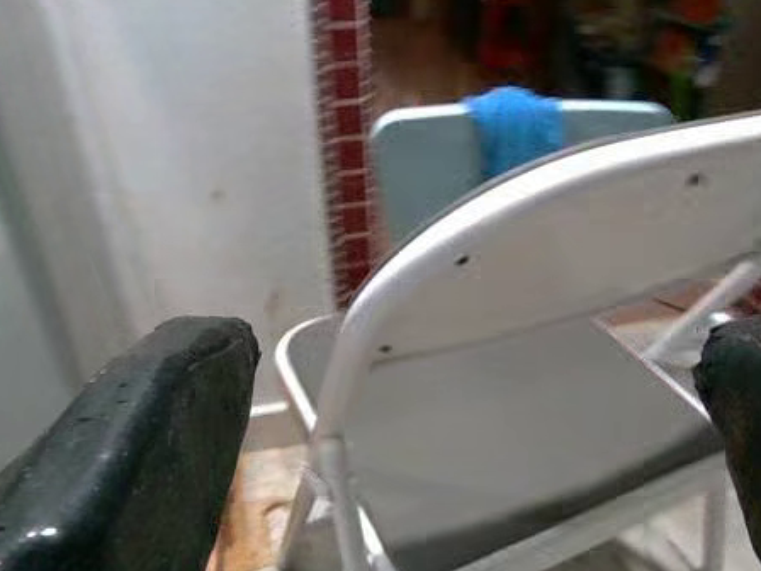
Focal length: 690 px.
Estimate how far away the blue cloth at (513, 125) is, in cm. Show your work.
True span ≈ 9.9 cm
Edges: (480, 137), (558, 111)
Span in pixels = √((558 − 480)² + (137 − 111)²) = 82 px
Depth = focal length × true span / span in pixels = 690 × 9.9 / 82 = 83.3 cm
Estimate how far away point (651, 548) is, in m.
1.050
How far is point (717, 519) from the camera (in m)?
0.779
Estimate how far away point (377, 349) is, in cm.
41.7
